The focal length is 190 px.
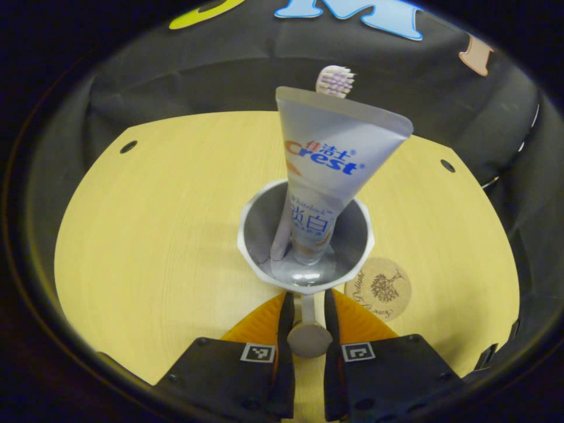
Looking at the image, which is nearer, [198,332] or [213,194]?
[198,332]

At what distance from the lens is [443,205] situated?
297 mm

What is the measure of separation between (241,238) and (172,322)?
197 millimetres

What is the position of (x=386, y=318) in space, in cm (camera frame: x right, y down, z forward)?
(13.0, 16.0, 17.9)

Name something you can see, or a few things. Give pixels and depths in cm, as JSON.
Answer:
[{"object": "toothpaste tube", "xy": [333, 150], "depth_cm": 6.2}, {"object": "cork coaster", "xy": [380, 289], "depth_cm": 20.5}]

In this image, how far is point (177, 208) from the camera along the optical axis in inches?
10.67

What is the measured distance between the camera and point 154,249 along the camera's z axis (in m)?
0.228

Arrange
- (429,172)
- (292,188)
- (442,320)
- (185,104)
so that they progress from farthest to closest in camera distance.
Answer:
1. (185,104)
2. (429,172)
3. (442,320)
4. (292,188)

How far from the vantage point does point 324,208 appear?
0.093 m

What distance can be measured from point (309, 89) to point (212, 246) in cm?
48.8

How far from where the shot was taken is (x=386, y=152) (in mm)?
57

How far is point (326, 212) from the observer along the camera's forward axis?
96 millimetres

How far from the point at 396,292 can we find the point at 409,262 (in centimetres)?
6.1

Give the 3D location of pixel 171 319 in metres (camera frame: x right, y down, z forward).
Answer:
(-0.151, 0.153, 0.172)

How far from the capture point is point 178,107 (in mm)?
458

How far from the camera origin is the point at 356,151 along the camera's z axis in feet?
0.193

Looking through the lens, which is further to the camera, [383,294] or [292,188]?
[383,294]

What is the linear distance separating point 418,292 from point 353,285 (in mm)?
110
